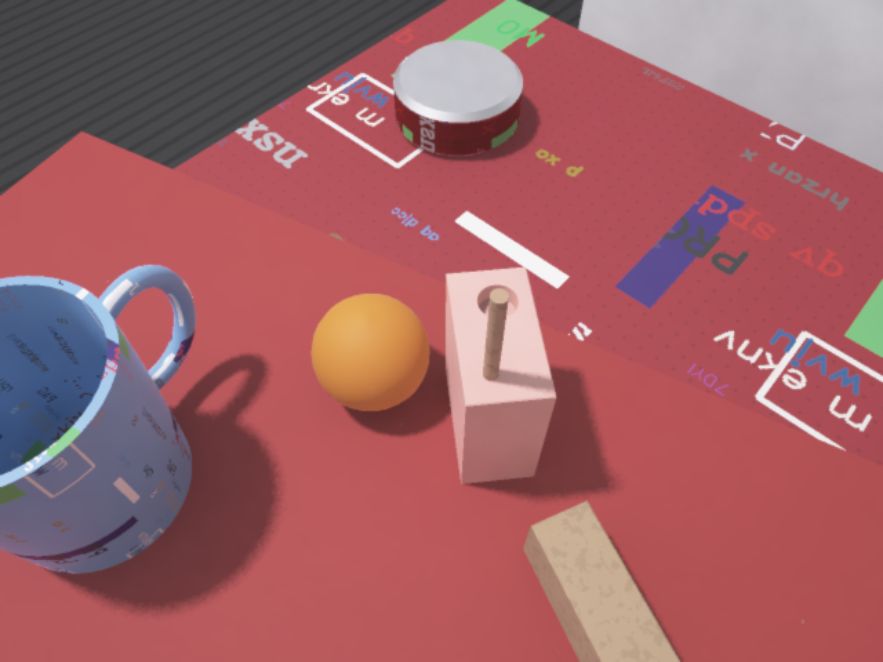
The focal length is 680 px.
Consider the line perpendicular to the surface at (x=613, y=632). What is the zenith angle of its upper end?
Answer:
0°
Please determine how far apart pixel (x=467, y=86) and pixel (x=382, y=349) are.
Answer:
21.7 cm
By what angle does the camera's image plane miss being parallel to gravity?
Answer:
56°
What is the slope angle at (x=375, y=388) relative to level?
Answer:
69°
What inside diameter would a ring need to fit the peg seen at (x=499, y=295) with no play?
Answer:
0.6 cm
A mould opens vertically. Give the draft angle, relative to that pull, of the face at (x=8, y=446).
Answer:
3°
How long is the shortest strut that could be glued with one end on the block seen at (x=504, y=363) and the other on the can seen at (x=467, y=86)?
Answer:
15.7 cm
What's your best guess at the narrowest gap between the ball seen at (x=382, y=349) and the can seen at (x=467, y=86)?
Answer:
14.4 cm
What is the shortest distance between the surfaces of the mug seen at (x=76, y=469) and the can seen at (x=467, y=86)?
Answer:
18.9 cm
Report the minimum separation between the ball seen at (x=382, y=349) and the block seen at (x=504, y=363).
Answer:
0.9 cm
